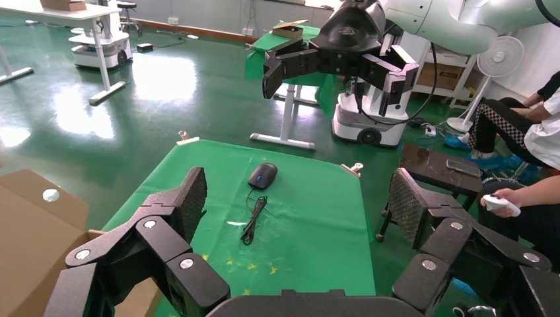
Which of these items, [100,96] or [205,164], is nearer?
[205,164]

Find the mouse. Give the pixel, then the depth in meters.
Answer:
(263, 176), 0.775 meters

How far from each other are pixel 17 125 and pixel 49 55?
1.676m

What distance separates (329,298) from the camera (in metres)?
0.071

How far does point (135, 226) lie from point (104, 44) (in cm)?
325.6

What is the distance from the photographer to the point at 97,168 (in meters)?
1.683

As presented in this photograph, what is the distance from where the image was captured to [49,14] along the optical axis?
2.030m

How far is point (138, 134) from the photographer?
6.623 ft

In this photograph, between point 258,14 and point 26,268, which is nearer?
point 26,268

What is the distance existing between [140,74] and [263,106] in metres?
1.391

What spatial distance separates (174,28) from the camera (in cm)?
427.3

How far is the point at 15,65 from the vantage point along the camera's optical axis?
9.345ft

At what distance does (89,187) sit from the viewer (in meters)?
1.549

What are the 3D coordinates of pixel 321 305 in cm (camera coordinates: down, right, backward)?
(3.5, 1.0, -6.9)

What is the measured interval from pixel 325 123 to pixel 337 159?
0.541 metres

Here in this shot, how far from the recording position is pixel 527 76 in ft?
7.719

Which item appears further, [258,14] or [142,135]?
[258,14]

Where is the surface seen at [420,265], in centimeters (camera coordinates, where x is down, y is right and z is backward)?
(3.0, 4.1, -8.4)
